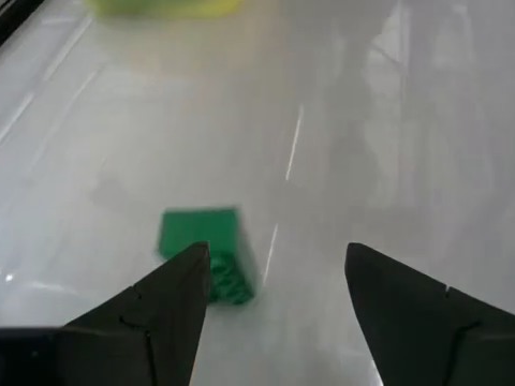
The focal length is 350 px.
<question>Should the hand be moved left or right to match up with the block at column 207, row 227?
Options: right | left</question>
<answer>left</answer>
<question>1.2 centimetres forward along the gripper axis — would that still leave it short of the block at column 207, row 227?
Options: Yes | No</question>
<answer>Yes</answer>
